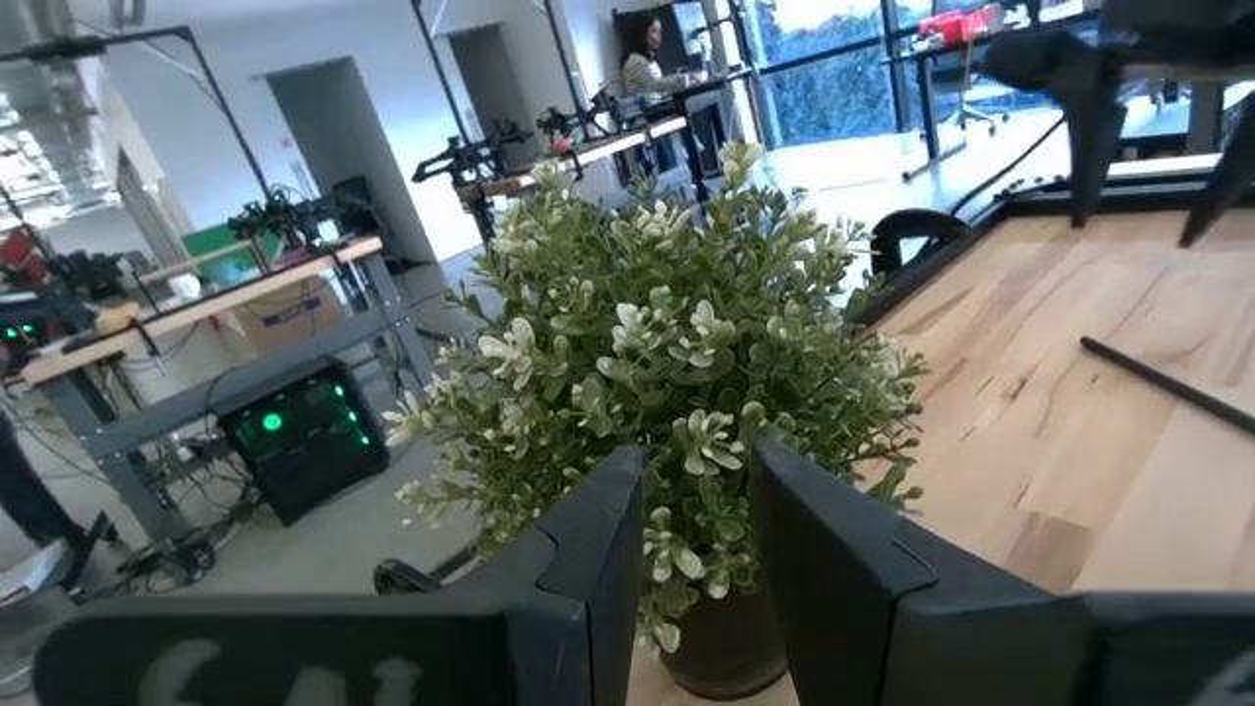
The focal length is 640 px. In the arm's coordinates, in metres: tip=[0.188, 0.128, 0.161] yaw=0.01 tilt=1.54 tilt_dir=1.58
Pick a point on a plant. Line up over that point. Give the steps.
Plant: at (673, 344)
Spot straight below the gripper: below the picture
Error right in the picture ≈ 0.000 m
Error up in the picture ≈ 0.076 m
Picture right, in the arm's axes = (cos(yaw), sin(yaw)) = (cos(0.01), sin(0.01)) = (1.000, 0.010)
Picture up, in the arm's axes = (-sin(yaw), cos(yaw)) = (-0.010, 1.000)
Move = error right × picture right + error up × picture up = 0.000 × (1.000, 0.010) + 0.076 × (-0.010, 1.000) = (-0.001, 0.076) m
Goal = tip + move = (0.188, 0.128) + (-0.001, 0.076) = (0.187, 0.204) m
Distance to move = √((-0.001)² + 0.076²) = 0.076 m
Lined up already (within 0.02 m)? 0.076 ≥ 0.02, so no
